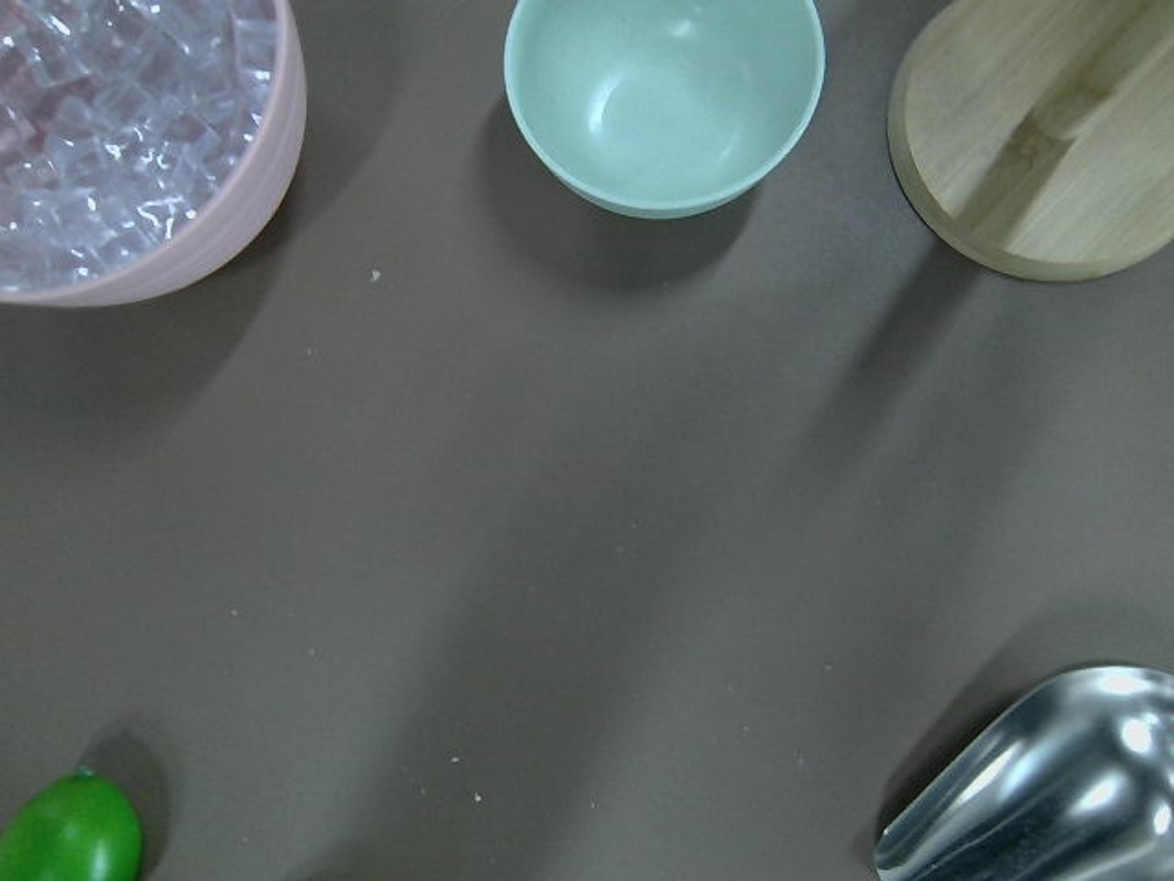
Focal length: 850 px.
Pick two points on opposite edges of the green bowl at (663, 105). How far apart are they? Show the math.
True size ≈ 12.5 cm
Edges: (512, 109), (813, 109)
Size in the image = 813 - 512 = 301 px
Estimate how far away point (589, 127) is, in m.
0.397
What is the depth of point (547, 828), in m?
0.373
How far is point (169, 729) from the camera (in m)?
0.388
